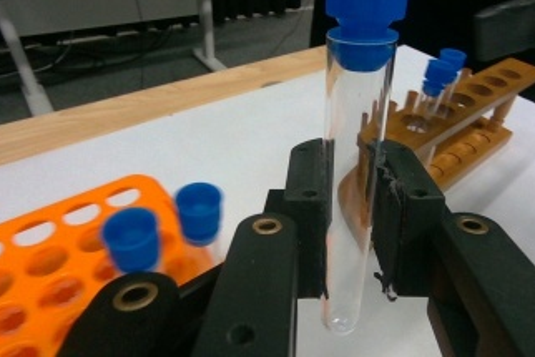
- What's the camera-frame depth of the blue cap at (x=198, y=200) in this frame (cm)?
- Approximately 12.7 cm.
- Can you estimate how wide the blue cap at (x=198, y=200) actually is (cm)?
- I'd estimate 1.3 cm.
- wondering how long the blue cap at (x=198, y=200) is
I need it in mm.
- around 22 mm
